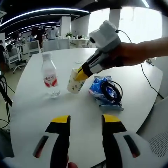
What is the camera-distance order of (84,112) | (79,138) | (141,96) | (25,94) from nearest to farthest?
1. (79,138)
2. (84,112)
3. (25,94)
4. (141,96)

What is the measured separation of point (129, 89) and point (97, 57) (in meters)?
0.276

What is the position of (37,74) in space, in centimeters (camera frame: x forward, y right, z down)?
(40.9, -30.8, -6.0)

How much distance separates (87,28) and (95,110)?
5194mm

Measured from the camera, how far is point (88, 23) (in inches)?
142.40

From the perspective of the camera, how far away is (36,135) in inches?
5.86

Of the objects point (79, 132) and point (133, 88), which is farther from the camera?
point (133, 88)

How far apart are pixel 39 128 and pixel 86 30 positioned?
5.397 meters

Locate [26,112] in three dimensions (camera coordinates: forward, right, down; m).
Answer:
(0.202, -0.219, 0.108)

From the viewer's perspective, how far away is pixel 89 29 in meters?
3.776

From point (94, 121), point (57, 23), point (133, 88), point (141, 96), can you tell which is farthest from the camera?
point (57, 23)

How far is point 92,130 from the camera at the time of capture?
18.9 centimetres

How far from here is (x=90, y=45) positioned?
354.8 cm

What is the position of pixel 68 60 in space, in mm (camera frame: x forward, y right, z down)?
(625, -137, -213)

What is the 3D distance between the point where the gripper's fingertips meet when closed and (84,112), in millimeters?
127

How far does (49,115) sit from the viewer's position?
0.710 feet

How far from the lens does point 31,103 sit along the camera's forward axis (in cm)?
24.0

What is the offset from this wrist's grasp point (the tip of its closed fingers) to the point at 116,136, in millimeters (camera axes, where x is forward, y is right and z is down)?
(-80, 26, -6)

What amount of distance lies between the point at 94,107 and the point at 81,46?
336.7cm

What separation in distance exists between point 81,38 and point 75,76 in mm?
3887

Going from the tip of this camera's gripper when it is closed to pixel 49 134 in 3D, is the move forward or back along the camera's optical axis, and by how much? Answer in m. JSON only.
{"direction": "back", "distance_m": 0.074}

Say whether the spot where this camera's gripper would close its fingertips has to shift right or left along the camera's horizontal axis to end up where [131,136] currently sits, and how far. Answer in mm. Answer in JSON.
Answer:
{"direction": "right", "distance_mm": 38}

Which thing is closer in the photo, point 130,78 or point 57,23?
point 130,78

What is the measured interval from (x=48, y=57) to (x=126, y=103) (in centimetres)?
34.8

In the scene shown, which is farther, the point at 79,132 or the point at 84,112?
the point at 84,112

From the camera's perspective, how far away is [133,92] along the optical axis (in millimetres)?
340

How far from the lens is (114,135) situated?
48mm
